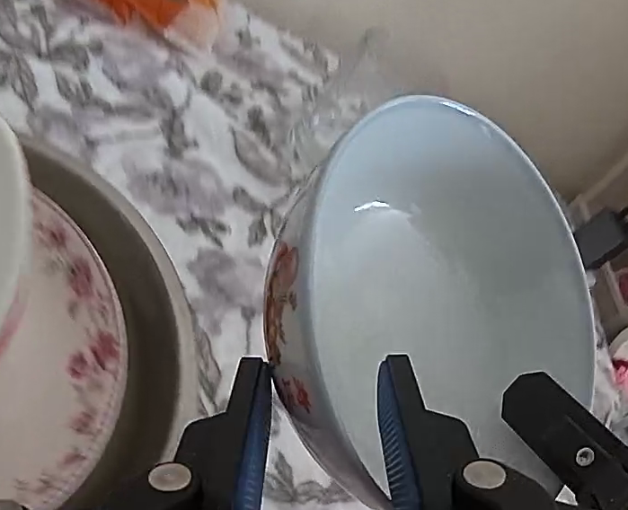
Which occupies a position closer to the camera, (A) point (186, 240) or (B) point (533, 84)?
(A) point (186, 240)

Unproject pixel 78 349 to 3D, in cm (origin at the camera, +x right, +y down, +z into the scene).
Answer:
(-10.1, 4.1, 22.0)

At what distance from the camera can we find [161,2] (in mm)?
410

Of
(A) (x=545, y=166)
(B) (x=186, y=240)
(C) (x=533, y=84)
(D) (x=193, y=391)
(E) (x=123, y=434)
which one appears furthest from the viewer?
(A) (x=545, y=166)

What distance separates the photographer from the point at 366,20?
0.58m

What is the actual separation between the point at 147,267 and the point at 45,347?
60mm

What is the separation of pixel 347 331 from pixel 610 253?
45.7cm

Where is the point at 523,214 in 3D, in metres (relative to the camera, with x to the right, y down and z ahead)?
(0.069, -0.013, 0.172)

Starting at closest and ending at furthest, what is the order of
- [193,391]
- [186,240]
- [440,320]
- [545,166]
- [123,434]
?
[440,320] → [123,434] → [193,391] → [186,240] → [545,166]

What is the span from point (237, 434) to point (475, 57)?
619mm

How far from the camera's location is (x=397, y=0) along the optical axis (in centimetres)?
56.5

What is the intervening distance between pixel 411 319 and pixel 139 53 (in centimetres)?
32.6

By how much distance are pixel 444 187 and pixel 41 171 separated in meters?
0.19

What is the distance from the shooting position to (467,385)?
0.17 meters

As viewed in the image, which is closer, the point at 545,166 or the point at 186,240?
the point at 186,240

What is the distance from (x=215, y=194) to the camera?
0.37m

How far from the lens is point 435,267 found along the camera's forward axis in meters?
0.18

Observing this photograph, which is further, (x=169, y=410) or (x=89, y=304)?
(x=89, y=304)

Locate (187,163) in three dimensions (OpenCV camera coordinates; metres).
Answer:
(-0.088, -0.063, 0.373)

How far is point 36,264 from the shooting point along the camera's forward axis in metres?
0.23

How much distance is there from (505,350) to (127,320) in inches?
6.04

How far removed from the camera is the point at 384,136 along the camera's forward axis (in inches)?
6.29

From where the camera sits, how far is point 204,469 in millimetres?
84
